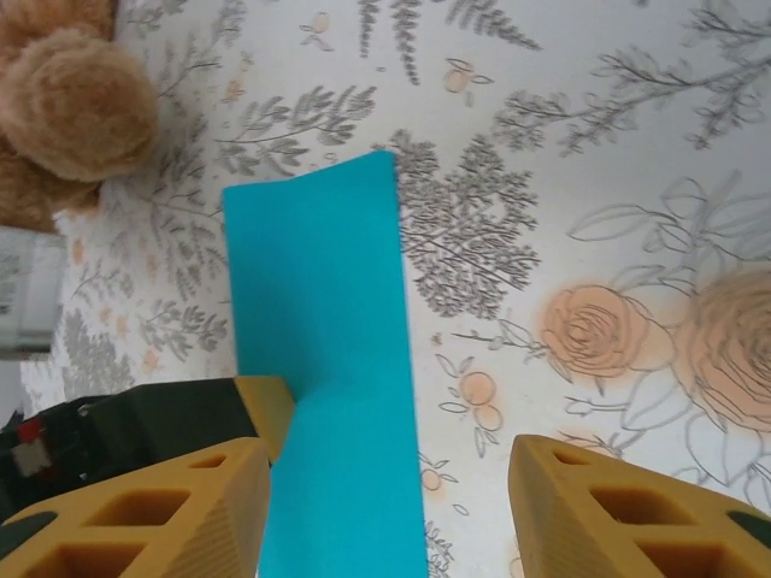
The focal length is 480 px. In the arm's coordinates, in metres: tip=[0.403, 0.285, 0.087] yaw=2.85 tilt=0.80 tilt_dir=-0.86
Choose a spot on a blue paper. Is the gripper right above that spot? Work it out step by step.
Blue paper: pixel (317, 279)
Spot straight below the gripper: (535, 388)
Error right in the image ≈ -0.096 m
Error up in the image ≈ 0.031 m
Image right, in the arm's axes = (cos(yaw), sin(yaw)) = (cos(2.85), sin(2.85)) = (-0.958, 0.287)
Image up, in the arm's axes = (-sin(yaw), cos(yaw)) = (-0.287, -0.958)
Move = error right × image right + error up × image up = -0.096 × (-0.958, 0.287) + 0.031 × (-0.287, -0.958) = (0.083, -0.057) m
Target = tip + move = (0.403, 0.285) + (0.083, -0.057) = (0.486, 0.228) m
Length of the move = √(0.083² + (-0.057)²) = 0.101 m
Lined up (within 0.02 m)? 0.101 ≥ 0.02, so no
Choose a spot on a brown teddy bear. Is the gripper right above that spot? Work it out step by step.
Brown teddy bear: pixel (78, 99)
Spot straight below the gripper: (535, 388)
Error right in the image ≈ -0.184 m
Error up in the image ≈ 0.111 m
Image right, in the arm's axes = (cos(yaw), sin(yaw)) = (cos(2.85), sin(2.85)) = (-0.958, 0.287)
Image up, in the arm's axes = (-sin(yaw), cos(yaw)) = (-0.287, -0.958)
Move = error right × image right + error up × image up = -0.184 × (-0.958, 0.287) + 0.111 × (-0.287, -0.958) = (0.144, -0.159) m
Target = tip + move = (0.403, 0.285) + (0.144, -0.159) = (0.547, 0.126) m
Length of the move = √(0.144² + (-0.159)²) = 0.215 m
Lined up (within 0.02 m)? 0.215 ≥ 0.02, so no
